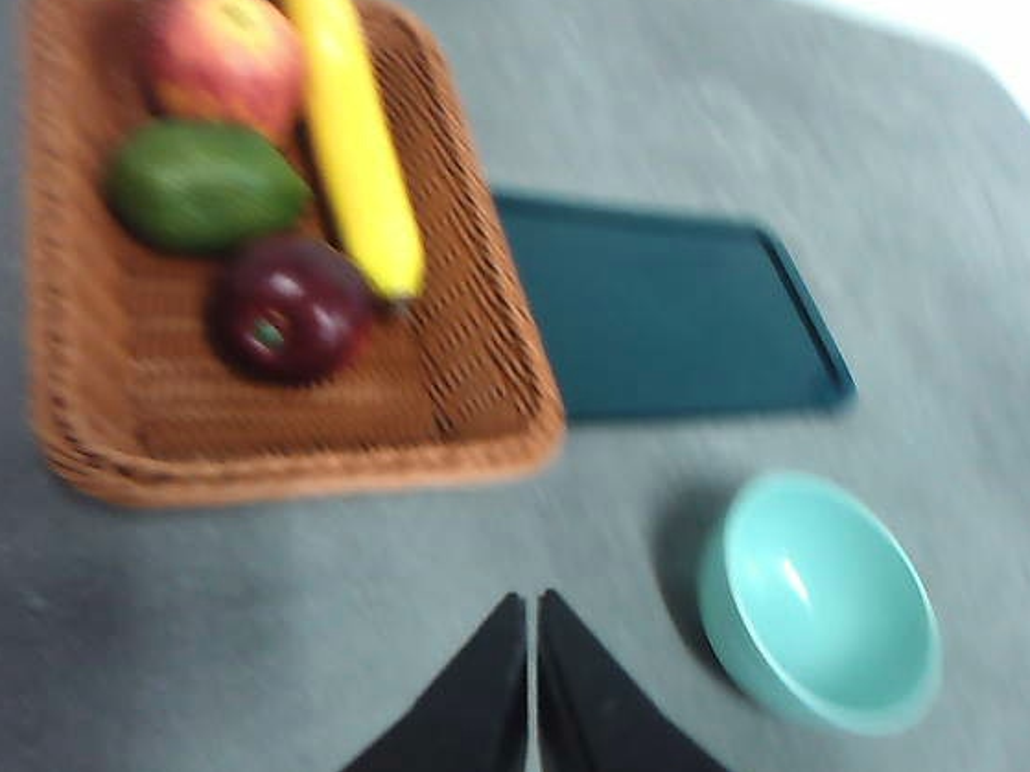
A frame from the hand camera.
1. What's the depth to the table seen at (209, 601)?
317 mm
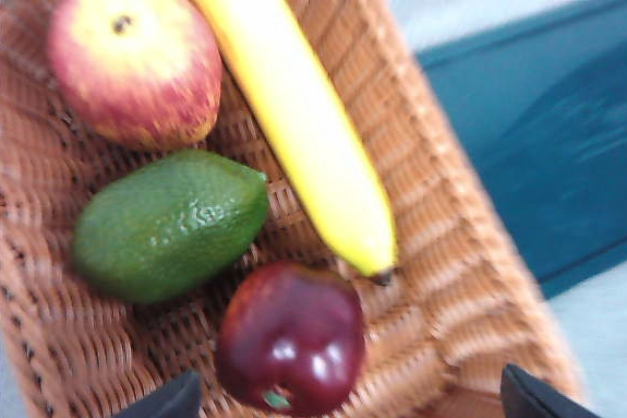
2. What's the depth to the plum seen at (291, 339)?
190 mm
